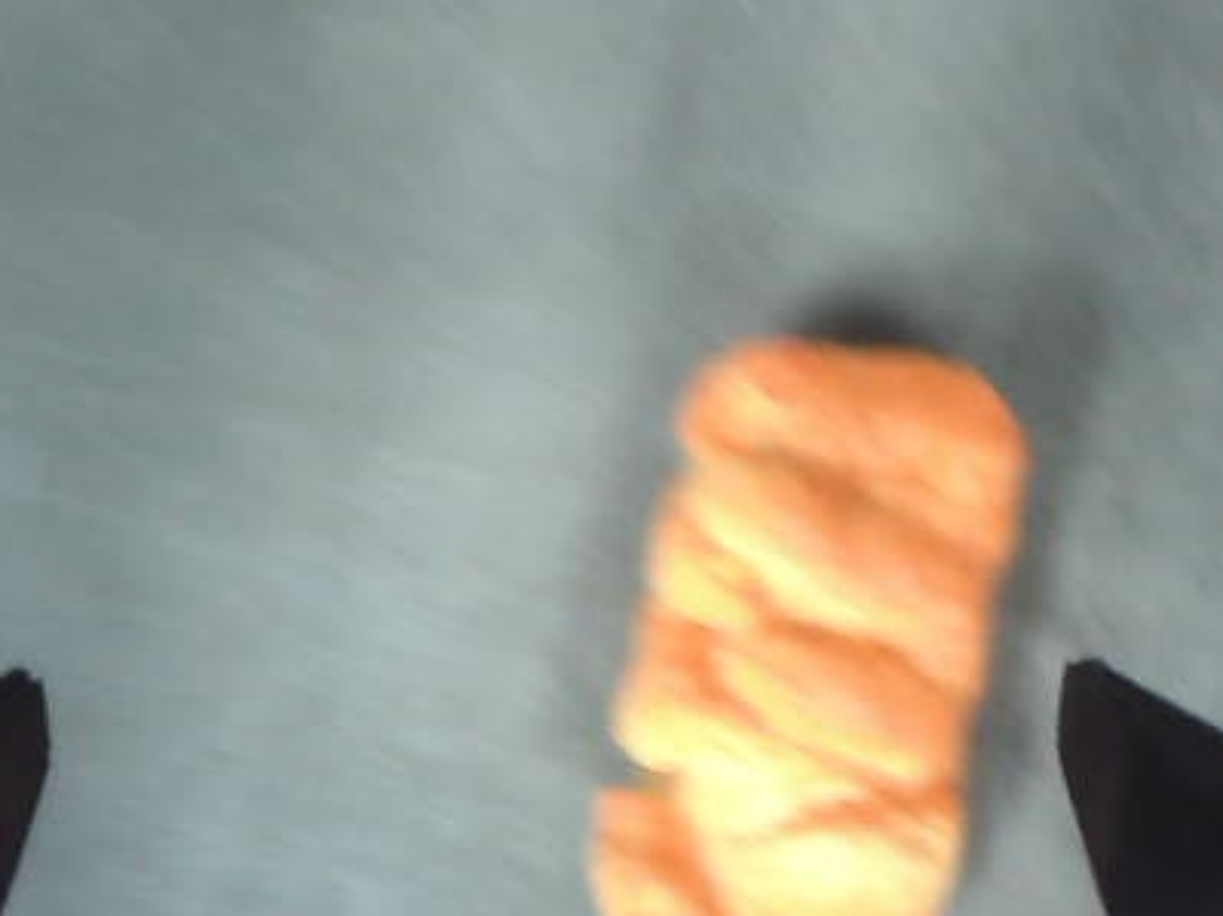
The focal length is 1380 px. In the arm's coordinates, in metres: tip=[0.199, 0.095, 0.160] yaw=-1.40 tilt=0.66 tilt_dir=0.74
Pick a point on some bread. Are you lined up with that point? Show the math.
Bread: at (810, 675)
Spot straight below the gripper: (803, 673)
Gap right in the image ≈ 0.001 m
Gap up in the image ≈ 0.000 m
Image right, in the arm's axes = (cos(yaw), sin(yaw)) = (cos(-1.40), sin(-1.40)) = (0.170, -0.985)
Image up, in the arm's axes = (-sin(yaw), cos(yaw)) = (0.985, 0.170)
Move = gap right * image right + gap up * image up = 0.001 * (0.170, -0.985) + 0.000 * (0.985, 0.170) = (0.000, -0.001) m
Goal = tip + move = (0.199, 0.095) + (0.000, -0.001) = (0.199, 0.094) m
Distance to move = sqrt(0.000^2 + (-0.001)^2) = 0.001 m
Lined up (within 0.02 m)? 0.001 < 0.02, so yes
